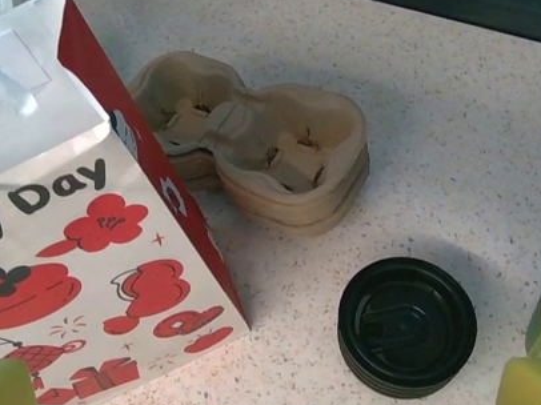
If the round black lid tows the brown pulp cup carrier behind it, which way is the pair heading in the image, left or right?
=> right
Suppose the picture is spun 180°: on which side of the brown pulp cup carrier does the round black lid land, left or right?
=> left
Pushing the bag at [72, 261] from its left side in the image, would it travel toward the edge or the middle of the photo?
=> the middle
